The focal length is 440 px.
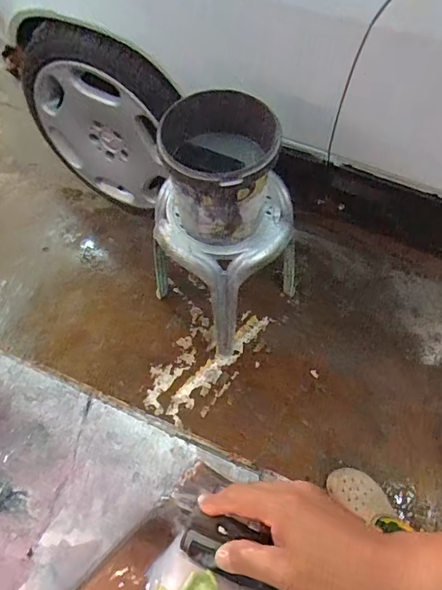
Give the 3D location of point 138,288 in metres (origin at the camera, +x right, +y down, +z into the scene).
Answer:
(-0.254, -0.019, 1.354)

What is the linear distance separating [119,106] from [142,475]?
37.28 inches

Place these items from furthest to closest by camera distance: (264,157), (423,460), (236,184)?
(423,460)
(264,157)
(236,184)

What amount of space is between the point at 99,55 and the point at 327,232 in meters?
0.79

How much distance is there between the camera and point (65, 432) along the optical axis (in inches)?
19.66

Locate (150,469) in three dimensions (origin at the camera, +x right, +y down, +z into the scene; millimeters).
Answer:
(-78, 191, 478)

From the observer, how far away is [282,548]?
31.9 centimetres

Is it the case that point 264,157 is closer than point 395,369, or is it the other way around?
point 264,157

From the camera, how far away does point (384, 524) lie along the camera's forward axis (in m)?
1.01

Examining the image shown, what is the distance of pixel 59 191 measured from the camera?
1607 mm

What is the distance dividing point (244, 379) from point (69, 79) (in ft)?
3.05

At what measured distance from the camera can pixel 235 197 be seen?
814 mm

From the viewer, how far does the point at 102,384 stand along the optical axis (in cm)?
121.1

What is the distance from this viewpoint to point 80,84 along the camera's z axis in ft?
3.70

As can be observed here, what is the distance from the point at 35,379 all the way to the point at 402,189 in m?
0.86

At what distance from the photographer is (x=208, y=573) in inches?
14.02

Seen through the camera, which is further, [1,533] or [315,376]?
[315,376]

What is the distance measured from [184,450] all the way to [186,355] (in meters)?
0.79

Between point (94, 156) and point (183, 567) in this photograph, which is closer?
point (183, 567)

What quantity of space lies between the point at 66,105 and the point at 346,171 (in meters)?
0.79

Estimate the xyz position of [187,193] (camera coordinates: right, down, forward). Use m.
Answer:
(-0.062, -0.187, 0.810)

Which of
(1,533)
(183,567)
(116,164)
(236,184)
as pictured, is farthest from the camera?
(116,164)

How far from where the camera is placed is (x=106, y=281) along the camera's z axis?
53.17 inches
